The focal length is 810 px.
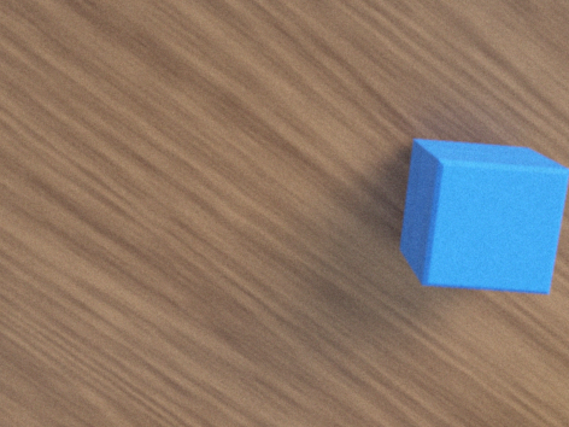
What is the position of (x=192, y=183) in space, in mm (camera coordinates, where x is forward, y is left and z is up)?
(256, 29, 9)

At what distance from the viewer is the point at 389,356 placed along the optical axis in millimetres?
274

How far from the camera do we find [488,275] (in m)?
0.230

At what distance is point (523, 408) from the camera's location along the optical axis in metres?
0.282

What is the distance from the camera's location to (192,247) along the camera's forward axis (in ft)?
0.858

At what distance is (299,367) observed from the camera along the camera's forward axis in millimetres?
274

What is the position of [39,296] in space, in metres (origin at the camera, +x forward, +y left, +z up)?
(0.263, 0.080, -0.027)

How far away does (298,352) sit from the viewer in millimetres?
273

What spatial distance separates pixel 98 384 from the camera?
0.272m

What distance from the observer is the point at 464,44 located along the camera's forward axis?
0.817 feet

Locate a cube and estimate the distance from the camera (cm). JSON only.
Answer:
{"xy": [482, 216], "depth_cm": 22.5}
